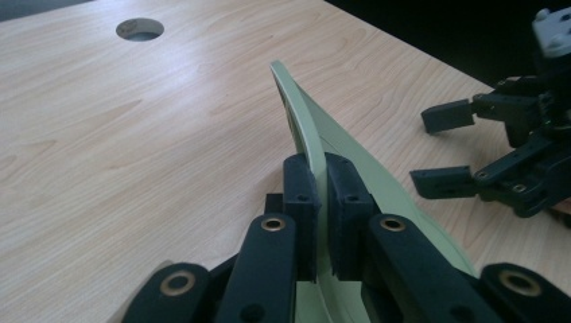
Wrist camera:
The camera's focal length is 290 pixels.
From the lens, pixel (397, 59) is about 35.5 centimeters away.
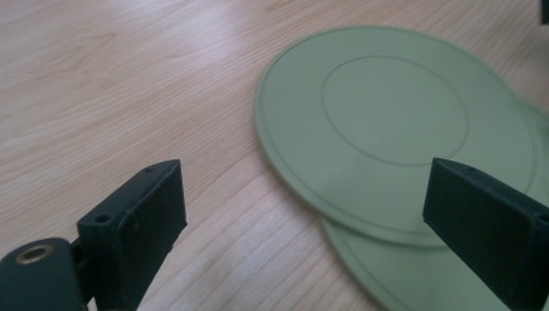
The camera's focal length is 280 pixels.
From the lens, pixel (170, 237) is about 8.0 centimeters away.
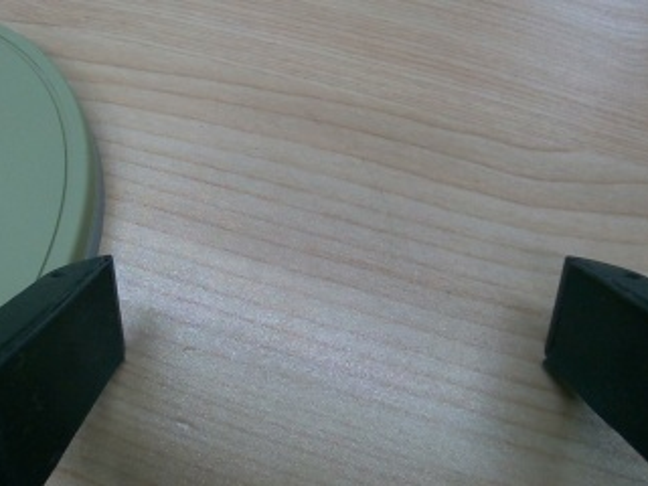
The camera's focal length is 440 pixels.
From the lens, pixel (256, 444) is about 8.5 centimeters away.
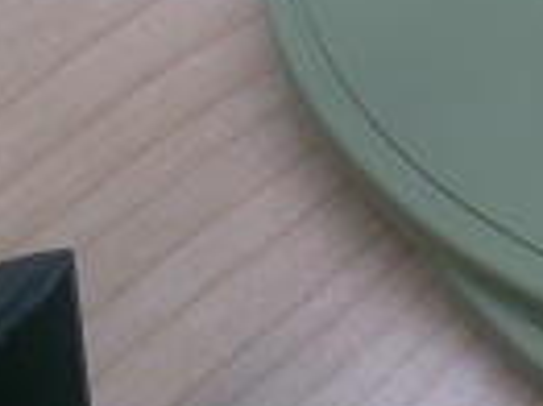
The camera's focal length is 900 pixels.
From the lens, pixel (312, 379) is about 11.6 centimeters away.
